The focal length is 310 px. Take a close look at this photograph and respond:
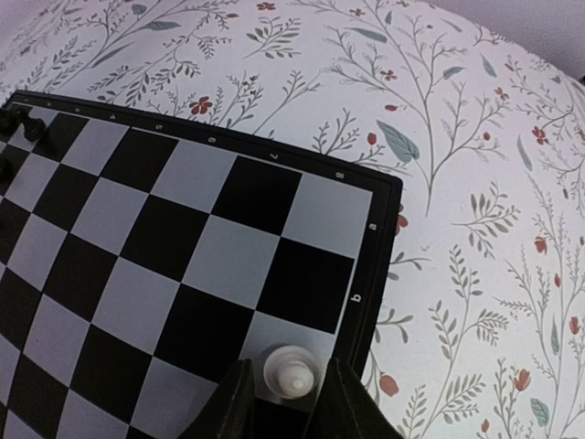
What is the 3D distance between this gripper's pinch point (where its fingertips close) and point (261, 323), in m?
0.024

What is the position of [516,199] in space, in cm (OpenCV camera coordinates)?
(14.1, -1.0, 15.9)

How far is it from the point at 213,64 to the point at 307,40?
7.1 cm

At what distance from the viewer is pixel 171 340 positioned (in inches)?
4.21

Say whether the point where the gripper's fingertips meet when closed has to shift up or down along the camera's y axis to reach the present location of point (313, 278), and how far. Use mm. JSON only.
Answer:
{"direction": "up", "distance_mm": 27}

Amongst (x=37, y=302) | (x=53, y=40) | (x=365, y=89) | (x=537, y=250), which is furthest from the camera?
(x=53, y=40)

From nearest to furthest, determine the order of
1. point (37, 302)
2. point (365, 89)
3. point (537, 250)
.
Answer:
point (37, 302)
point (537, 250)
point (365, 89)

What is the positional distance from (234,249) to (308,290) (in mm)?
34

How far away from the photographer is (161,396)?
9.7cm

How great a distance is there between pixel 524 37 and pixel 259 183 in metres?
0.358

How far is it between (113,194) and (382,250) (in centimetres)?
12.4

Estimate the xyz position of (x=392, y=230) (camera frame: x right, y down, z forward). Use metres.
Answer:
(0.044, 0.007, 0.130)

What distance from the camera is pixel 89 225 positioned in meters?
0.124

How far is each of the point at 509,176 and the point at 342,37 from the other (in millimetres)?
156

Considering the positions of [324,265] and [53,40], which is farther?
[53,40]

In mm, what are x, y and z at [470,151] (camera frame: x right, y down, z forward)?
(113, -40, 171)

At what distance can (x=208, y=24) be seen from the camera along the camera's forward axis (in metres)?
0.213

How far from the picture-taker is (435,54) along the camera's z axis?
21.1 cm

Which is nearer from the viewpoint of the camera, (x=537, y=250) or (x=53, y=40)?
(x=537, y=250)

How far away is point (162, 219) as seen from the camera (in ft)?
0.416

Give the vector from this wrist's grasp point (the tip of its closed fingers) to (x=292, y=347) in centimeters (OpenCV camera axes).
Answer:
(0.0, -0.3, 1.4)

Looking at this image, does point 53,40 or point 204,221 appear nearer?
point 204,221

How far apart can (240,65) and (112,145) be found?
100 mm

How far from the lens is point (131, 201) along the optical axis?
0.130m

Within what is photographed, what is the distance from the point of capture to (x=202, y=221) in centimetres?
12.7

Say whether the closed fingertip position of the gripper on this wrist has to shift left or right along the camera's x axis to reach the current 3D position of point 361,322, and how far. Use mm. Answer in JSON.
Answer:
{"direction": "right", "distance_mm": 27}

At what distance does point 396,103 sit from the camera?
0.600 feet
